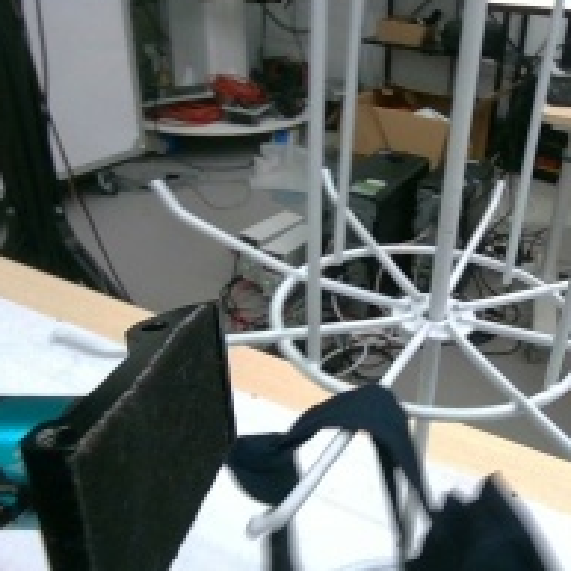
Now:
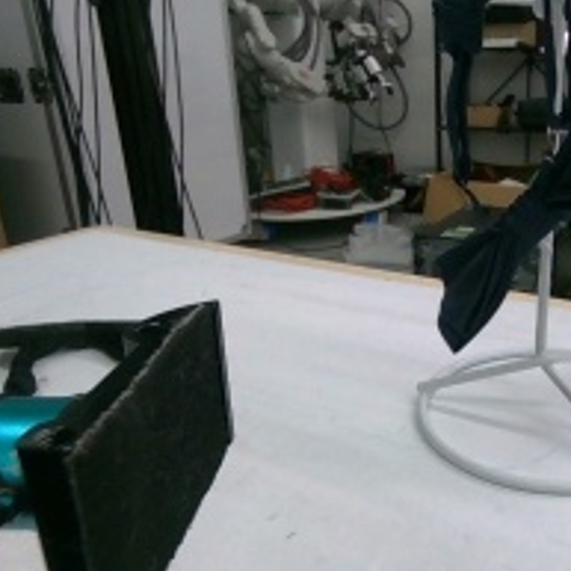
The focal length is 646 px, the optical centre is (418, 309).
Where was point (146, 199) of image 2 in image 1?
[6, 139]
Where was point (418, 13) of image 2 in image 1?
out of view
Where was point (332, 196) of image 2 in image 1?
[239, 110]
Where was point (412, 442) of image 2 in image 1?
out of view
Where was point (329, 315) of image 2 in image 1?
hidden
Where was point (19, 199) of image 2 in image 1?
out of view
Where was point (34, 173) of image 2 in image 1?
out of view
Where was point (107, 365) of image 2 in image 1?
out of view
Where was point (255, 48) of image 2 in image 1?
out of view
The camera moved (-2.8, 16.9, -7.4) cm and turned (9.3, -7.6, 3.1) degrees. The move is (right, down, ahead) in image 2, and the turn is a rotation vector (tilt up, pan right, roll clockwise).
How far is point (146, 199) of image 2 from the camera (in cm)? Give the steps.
Same point in image 1: (6, 139)
Lens distortion: small
Without the rotation = (6, 139) rotated by (-9.3, 7.6, -3.1) degrees = (121, 273)
Shift in y = 273 - 199 = 74 px
Pixels from centre = 273 - 309 = -36 px
Depth = (focal length × move down - pixels from centre × move ahead) / shift = (646 × 16.9 - (-36) × (-7.4)) / 74 = (10917.4 - 266.4) / 74 = 10651 / 74 = 143.9 cm
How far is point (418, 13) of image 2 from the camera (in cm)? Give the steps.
Same point in image 1: out of view, so can't triangulate
Estimated depth ≈ 334.2 cm
